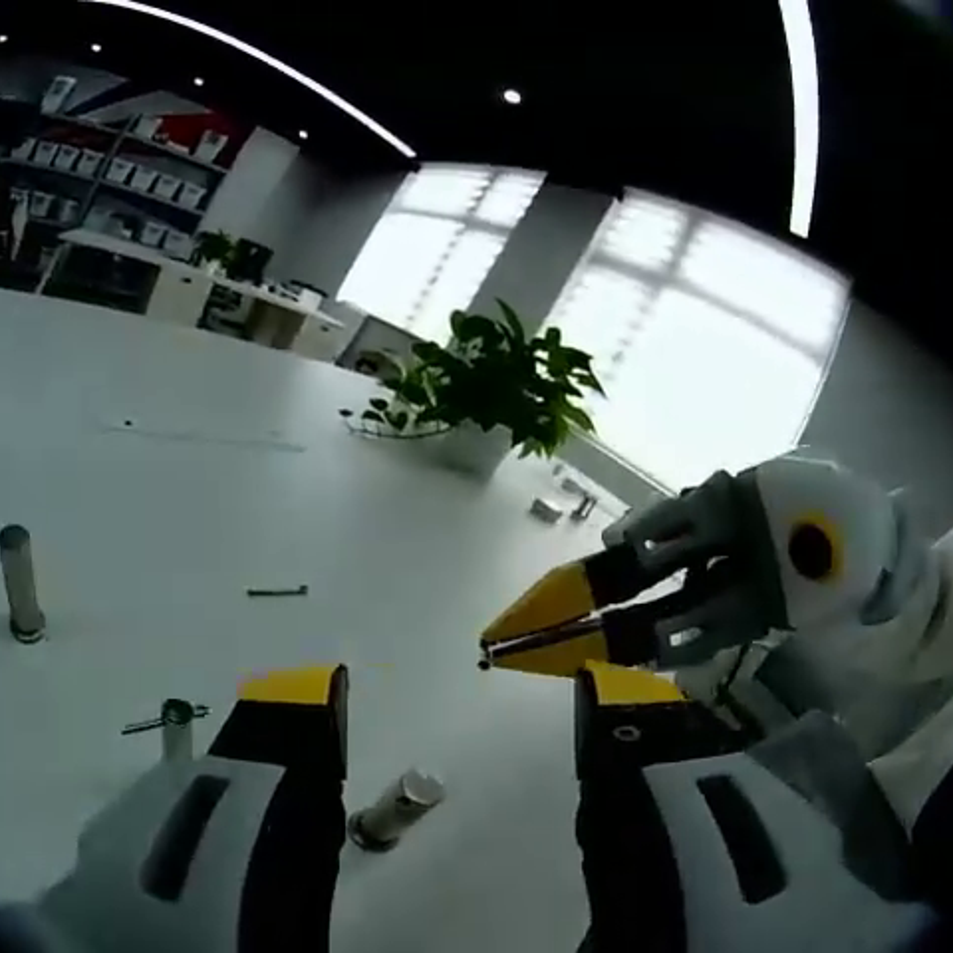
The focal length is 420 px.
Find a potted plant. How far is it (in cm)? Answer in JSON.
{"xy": [495, 392], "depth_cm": 82.1}
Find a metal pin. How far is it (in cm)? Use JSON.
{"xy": [376, 828], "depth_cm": 14.6}
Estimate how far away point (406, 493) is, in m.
0.607
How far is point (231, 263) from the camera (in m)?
2.719
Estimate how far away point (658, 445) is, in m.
2.243
